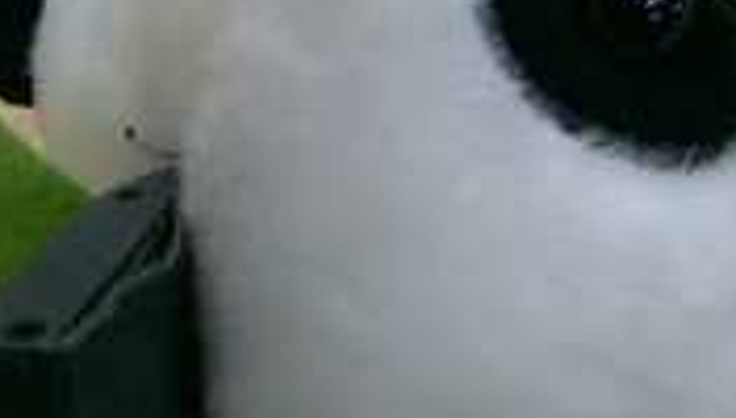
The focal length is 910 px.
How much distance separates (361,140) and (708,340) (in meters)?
0.032

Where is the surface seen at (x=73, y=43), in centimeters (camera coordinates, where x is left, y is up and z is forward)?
(3.2, 1.8, 10.5)

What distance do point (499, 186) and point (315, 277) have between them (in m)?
0.017

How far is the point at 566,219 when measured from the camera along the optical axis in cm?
7.0

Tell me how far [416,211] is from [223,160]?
0.019 meters

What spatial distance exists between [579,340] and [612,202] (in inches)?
0.44

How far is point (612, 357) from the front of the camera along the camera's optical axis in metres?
0.069

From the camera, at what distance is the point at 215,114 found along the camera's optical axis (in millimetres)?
83

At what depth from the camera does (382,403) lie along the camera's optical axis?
0.073 meters

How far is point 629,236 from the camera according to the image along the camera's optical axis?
7.0 cm

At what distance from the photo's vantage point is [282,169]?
3.08 inches

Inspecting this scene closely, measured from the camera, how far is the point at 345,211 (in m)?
0.075

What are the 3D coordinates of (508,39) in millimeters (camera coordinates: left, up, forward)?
(-12, 14, 74)

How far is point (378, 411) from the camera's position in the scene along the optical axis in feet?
0.242

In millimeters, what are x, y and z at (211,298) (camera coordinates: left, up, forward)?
(14, -8, 83)

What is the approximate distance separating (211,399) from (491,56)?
0.040 meters

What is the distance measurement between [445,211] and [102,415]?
0.030m

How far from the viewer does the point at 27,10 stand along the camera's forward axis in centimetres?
11.5
